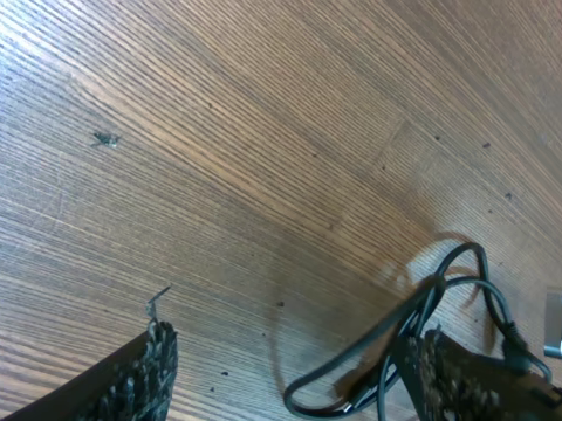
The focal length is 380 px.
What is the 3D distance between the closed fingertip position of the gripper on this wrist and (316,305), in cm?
16.5

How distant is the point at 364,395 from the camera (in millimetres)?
287

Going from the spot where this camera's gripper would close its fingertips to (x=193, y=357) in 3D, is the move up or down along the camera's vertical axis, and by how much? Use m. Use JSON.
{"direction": "down", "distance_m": 0.056}

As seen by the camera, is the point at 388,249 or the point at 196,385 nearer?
the point at 196,385

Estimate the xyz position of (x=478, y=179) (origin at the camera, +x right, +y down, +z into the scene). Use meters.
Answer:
(0.149, -0.023, 0.277)

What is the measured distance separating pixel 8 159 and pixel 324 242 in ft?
0.566

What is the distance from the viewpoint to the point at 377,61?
227 mm

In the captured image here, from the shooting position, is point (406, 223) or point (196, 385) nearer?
point (196, 385)

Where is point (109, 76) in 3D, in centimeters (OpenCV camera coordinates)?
(-8.1, -6.4, 18.5)

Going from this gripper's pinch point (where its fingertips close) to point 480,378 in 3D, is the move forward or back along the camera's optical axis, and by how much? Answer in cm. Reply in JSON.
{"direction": "back", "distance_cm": 2.8}

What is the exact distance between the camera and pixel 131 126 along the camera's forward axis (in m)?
0.194

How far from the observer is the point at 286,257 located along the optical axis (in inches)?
9.42

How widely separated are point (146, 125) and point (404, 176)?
0.164 metres

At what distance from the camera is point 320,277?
251 millimetres

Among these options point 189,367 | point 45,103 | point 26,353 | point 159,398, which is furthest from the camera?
point 189,367

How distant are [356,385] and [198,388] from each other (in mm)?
120

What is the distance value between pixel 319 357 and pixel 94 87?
216 millimetres

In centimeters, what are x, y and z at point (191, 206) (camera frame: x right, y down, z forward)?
(-4.9, -0.2, 21.3)

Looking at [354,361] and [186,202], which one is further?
[354,361]

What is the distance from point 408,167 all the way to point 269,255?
110mm

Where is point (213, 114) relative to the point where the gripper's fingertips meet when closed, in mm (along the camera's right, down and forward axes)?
(-40, -85, 109)

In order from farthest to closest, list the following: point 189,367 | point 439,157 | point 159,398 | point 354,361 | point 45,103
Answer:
point 354,361, point 439,157, point 189,367, point 45,103, point 159,398

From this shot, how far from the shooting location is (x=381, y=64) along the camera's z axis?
229 mm

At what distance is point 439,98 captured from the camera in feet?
0.814

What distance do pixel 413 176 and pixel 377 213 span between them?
0.120 feet

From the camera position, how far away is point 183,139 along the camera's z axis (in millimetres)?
203

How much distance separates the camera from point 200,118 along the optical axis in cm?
20.3
